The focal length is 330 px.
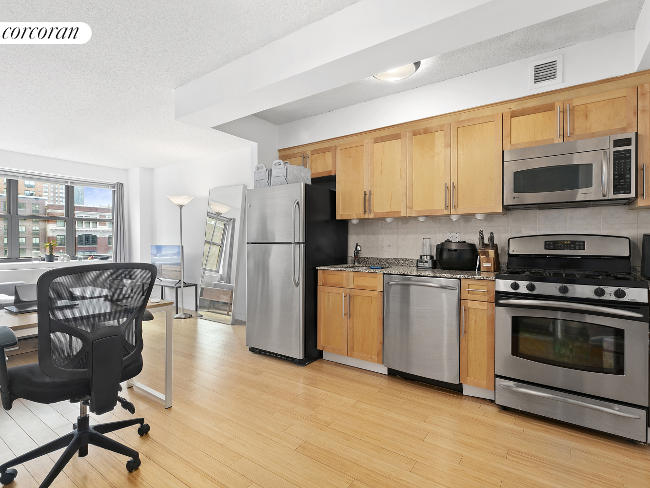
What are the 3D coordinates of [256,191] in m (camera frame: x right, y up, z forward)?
(-0.74, 0.58, 3.65)

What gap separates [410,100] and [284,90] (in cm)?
129

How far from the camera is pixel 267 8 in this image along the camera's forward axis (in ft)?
7.16

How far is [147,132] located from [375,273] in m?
3.67

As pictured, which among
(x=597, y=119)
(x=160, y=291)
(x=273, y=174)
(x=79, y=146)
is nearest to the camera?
(x=597, y=119)

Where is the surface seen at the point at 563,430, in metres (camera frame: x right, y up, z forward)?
(1.56, -1.22, 2.13)

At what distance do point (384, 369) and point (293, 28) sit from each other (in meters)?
2.91

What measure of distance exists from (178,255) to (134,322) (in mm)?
4488

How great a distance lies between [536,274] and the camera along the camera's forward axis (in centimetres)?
237

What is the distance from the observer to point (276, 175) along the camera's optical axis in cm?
361

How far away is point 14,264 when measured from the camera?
5495 millimetres

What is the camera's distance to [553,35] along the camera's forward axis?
239cm

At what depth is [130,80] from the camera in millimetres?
3104

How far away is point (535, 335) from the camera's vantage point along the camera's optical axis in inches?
91.0

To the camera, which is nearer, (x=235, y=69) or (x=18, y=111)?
(x=235, y=69)

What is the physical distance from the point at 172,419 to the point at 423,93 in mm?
3423

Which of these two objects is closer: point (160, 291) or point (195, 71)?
point (195, 71)

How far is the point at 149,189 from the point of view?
6.87m

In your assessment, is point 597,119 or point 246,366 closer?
point 597,119

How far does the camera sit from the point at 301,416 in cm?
233

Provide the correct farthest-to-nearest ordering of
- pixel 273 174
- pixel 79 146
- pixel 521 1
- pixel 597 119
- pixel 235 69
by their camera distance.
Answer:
pixel 79 146
pixel 273 174
pixel 235 69
pixel 597 119
pixel 521 1

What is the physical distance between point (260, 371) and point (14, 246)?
5470 mm

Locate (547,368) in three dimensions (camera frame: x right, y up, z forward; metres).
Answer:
(1.53, -0.85, 2.23)
